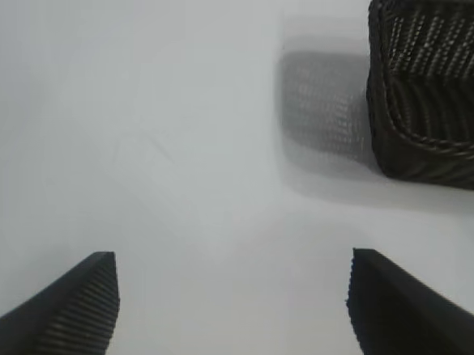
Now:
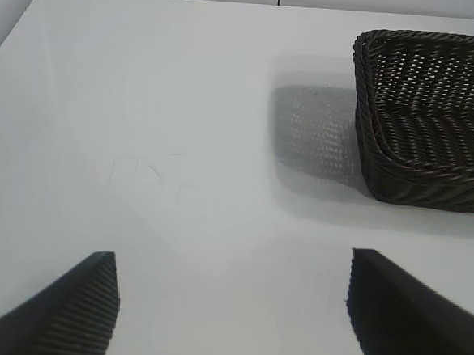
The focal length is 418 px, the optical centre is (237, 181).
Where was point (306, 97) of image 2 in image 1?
[315, 64]
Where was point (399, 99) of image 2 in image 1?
[413, 67]
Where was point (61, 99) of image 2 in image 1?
[57, 66]
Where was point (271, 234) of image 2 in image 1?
[276, 212]
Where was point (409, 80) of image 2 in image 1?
[426, 46]
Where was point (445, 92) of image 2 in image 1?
[463, 60]
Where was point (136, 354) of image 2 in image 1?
[138, 335]
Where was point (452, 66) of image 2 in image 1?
[473, 30]
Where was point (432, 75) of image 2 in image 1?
[451, 40]
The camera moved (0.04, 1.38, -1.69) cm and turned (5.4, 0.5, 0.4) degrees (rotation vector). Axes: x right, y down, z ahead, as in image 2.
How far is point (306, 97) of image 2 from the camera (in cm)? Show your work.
In image 1: (315, 64)
Lens distortion: small
Corrected for the turn = (315, 64) rotated by (-5.4, -0.5, -0.4) degrees = (309, 105)
Disparity in y = 105 - 97 = 8 px, too small to triangulate
Estimated depth ≈ 53.1 cm
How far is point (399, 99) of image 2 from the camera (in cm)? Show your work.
In image 1: (413, 67)
Lens distortion: small
Corrected for the turn = (413, 67) rotated by (-5.4, -0.5, -0.4) degrees = (404, 108)
Disparity in y = 108 - 99 = 9 px, too small to triangulate
Estimated depth ≈ 50.1 cm
